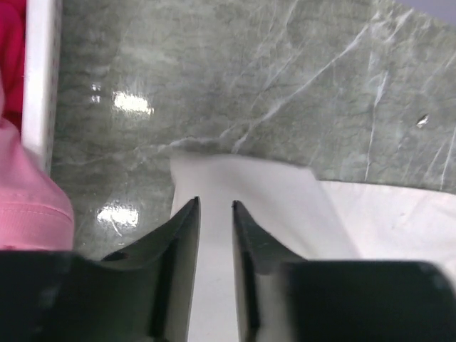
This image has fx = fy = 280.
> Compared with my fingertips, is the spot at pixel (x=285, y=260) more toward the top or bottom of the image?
The spot at pixel (x=285, y=260) is closer to the bottom edge than the fingertips.
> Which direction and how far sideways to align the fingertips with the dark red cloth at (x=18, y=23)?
The lateral offset of the dark red cloth at (x=18, y=23) from the gripper fingertips is 4.0 inches left.
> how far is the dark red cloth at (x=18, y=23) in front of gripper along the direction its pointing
Along the gripper's pointing direction, the dark red cloth at (x=18, y=23) lies ahead of the fingertips by 2.6 inches.
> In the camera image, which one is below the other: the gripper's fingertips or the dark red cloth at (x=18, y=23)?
The gripper's fingertips appear below the dark red cloth at (x=18, y=23) in the camera image.
